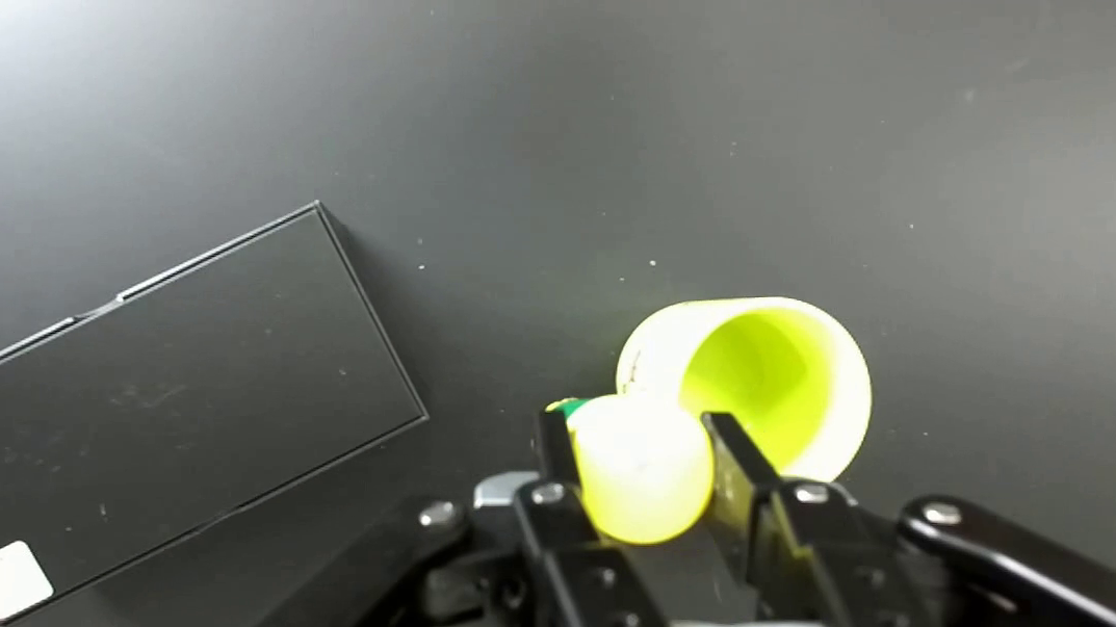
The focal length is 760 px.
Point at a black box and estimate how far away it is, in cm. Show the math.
Pixel: (153, 417)
Endpoints: (95, 309), (202, 528)
Size in pixels = √((202 − 95)² + (528 − 309)²) = 244 px
Physical size ≈ 9.9 cm
Depth = focal length × physical size / size in pixels = 760 × 9.9 / 244 = 30.8 cm
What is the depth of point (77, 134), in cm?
37.1
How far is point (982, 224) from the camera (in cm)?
42.0
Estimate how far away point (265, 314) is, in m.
0.31
